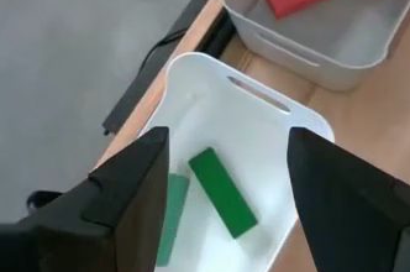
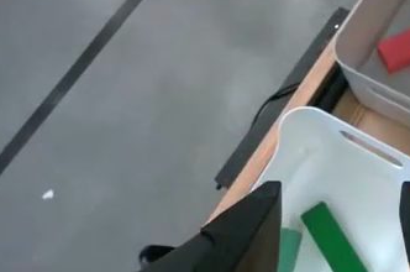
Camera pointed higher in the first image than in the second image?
no
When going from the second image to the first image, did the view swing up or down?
down
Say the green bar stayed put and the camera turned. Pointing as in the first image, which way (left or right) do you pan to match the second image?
left
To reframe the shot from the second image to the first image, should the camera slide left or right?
right
